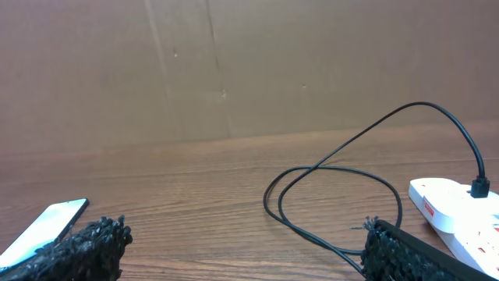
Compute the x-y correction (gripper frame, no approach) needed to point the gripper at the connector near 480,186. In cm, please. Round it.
right by 24 and down by 8
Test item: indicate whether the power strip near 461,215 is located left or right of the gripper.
right
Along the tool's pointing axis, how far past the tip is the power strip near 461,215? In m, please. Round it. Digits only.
0.13
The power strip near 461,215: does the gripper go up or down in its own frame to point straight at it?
down
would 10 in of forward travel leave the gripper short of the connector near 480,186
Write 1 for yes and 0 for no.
0
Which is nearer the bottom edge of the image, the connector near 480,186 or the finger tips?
the finger tips
